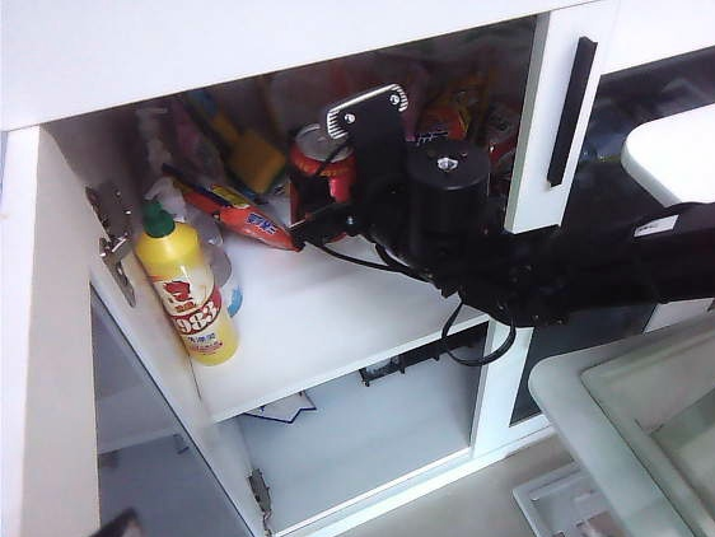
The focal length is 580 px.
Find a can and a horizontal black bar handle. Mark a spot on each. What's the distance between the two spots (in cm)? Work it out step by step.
Can: pixel (312, 146), depth ≈ 52.1 cm
Horizontal black bar handle: pixel (587, 47), depth ≈ 49.5 cm
Gap in the image plane ≈ 25.1 cm
Depth gap = 52.1 - 49.5 = 2.6 cm
Distance = sqrt(gap in the image plane^2 + depth gap^2) = sqrt(25.1^2 + 2.6^2) = 25.2 cm
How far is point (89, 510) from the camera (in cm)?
25.7
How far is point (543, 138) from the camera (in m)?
0.562
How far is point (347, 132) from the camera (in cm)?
45.5
